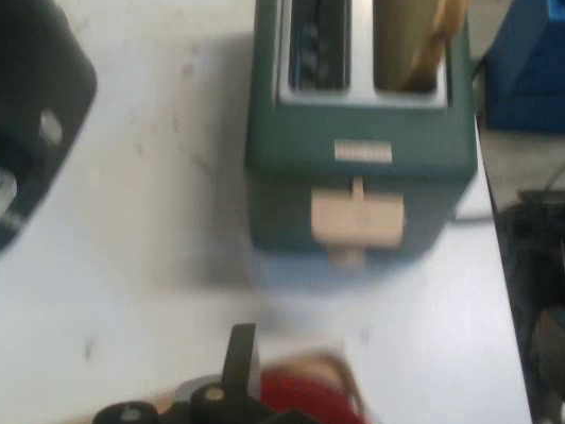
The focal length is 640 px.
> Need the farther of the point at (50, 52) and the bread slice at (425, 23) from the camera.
the point at (50, 52)
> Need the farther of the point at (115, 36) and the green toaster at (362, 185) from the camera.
the point at (115, 36)
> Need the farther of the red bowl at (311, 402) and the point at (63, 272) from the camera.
the point at (63, 272)
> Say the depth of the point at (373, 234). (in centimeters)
34.3 cm
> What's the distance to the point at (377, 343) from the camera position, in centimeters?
46.1 cm
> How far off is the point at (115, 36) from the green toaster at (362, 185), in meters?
0.314 m
